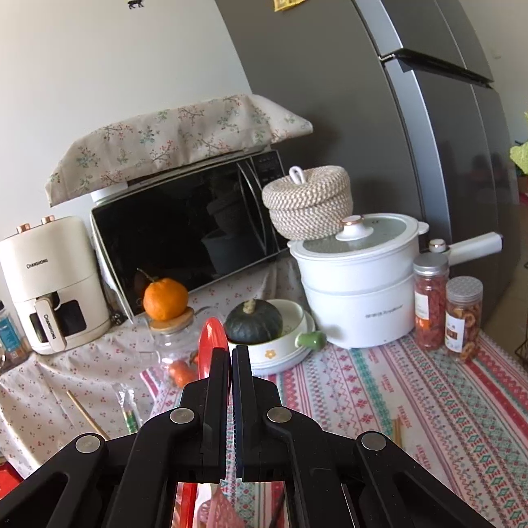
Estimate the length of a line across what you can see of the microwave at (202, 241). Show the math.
Physical span ≈ 26.6 cm
Edge pixels: (171, 171), (219, 279)
Span in the image = √((219 - 171)² + (279 - 171)²) = 118 px
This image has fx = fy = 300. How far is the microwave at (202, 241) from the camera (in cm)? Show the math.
Depth = focal length × physical span / span in the image = 300 × 26.6 / 118 = 67.6 cm
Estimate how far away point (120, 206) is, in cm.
56.6
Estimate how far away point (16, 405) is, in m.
0.538
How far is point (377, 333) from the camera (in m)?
0.442
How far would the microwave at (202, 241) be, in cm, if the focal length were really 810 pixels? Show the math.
Depth = focal length × physical span / span in the image = 810 × 26.6 / 118 = 182.6 cm
